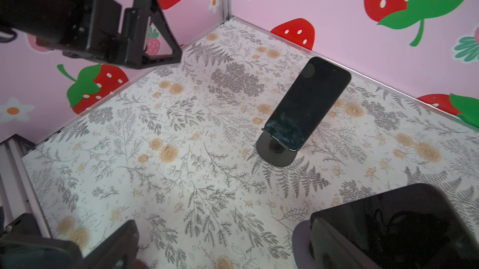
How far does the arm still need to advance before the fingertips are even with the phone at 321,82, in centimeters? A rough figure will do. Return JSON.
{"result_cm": 24}
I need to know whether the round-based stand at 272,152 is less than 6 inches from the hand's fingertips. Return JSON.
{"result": false}
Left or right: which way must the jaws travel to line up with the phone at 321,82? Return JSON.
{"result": "right"}
